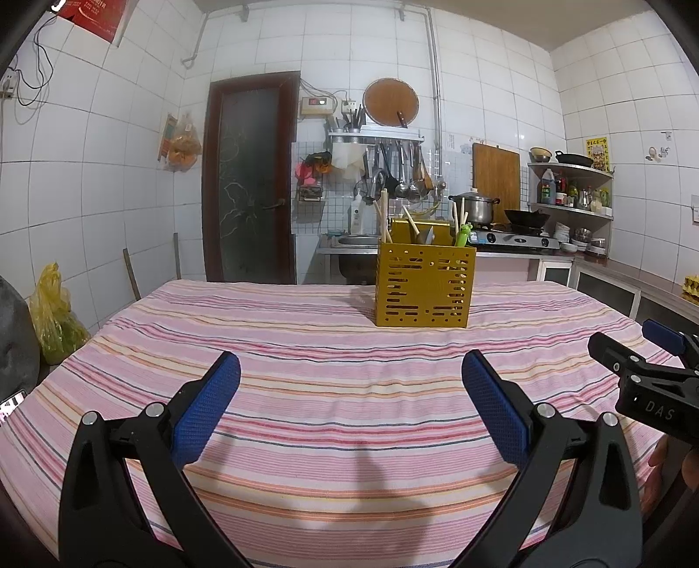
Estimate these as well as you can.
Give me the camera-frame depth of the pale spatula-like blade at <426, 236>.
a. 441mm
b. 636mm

a.

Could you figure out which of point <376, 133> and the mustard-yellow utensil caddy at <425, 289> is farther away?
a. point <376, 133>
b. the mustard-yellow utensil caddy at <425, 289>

a.

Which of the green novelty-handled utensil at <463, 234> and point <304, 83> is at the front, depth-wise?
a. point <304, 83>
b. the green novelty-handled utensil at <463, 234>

b.

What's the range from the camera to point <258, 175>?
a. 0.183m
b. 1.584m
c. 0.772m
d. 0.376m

b.

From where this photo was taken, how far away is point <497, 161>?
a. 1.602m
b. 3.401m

a.

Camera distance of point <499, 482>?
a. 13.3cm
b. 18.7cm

a.

